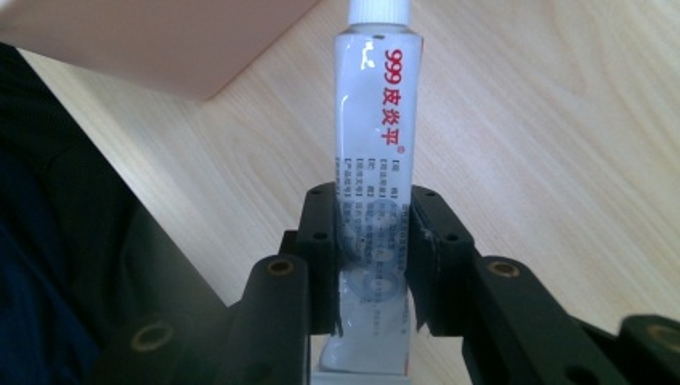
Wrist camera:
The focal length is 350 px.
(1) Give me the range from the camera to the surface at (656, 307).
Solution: 7.8 inches from the camera.
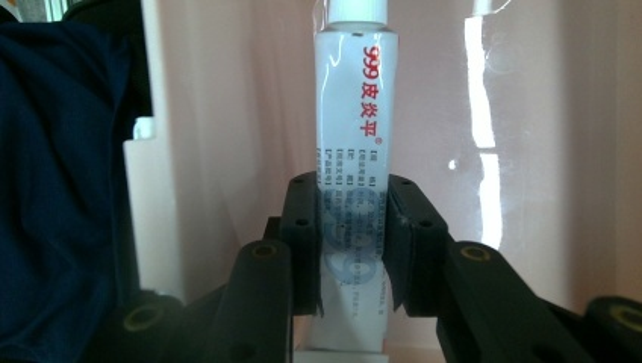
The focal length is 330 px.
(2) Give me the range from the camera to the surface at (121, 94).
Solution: 10.5 inches from the camera.
